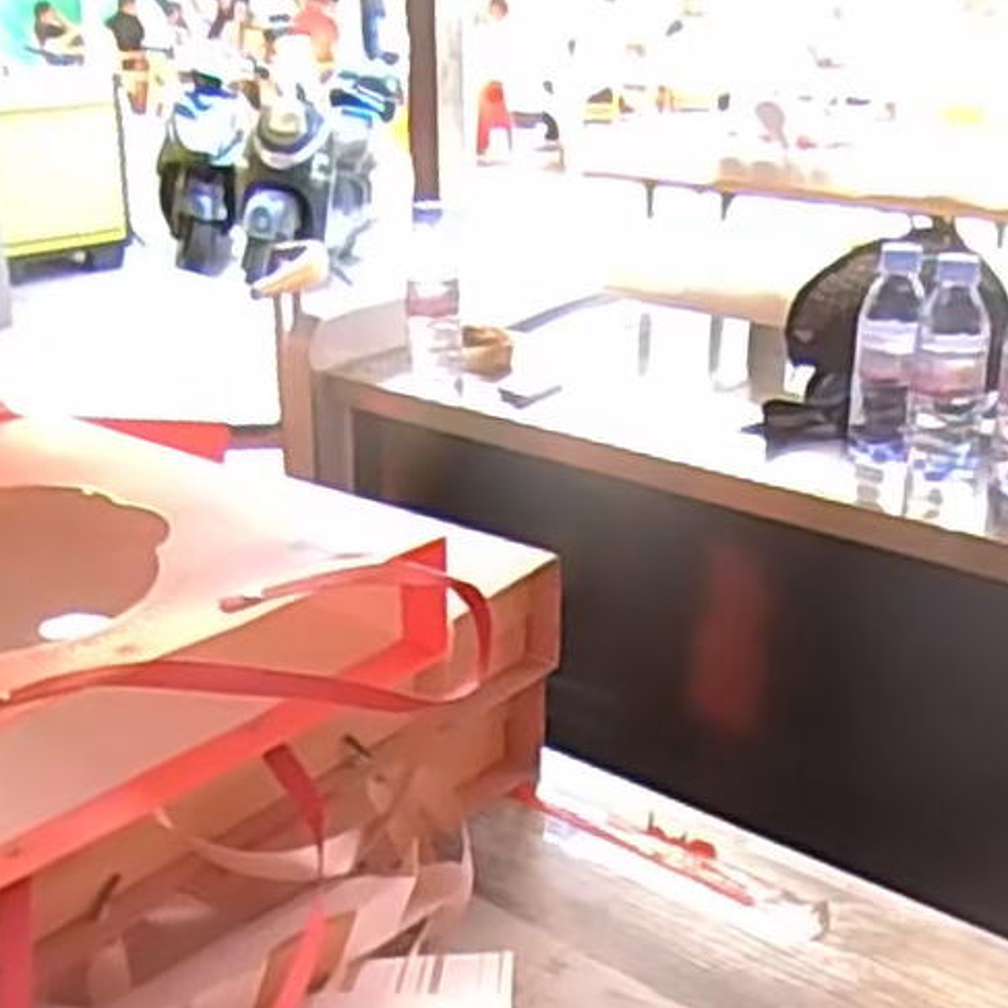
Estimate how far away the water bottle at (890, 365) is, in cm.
118.8
